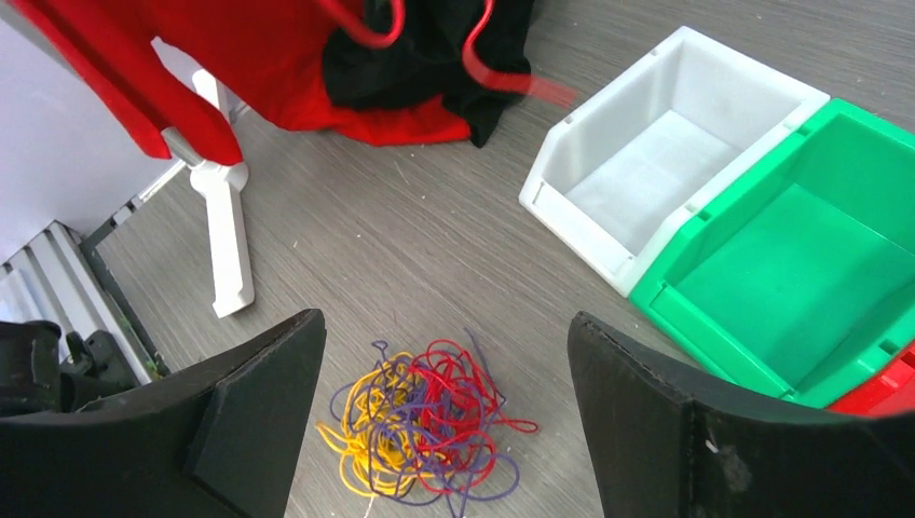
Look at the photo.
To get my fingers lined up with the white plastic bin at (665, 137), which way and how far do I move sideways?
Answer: 0.193 metres right
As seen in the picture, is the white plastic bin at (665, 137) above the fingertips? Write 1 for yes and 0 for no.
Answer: 1
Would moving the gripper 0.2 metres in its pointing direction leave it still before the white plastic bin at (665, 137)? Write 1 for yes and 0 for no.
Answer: 1
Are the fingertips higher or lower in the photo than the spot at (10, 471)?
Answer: higher
